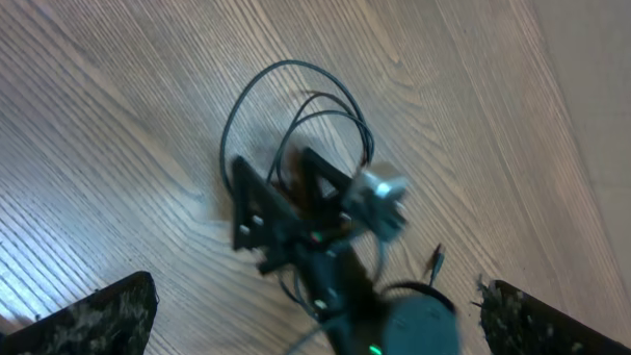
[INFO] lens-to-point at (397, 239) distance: 45 centimeters
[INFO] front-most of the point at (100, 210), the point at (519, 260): the point at (100, 210)
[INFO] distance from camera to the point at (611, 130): 51 centimeters
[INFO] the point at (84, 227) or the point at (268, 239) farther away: the point at (84, 227)
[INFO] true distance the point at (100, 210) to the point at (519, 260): 60 centimeters
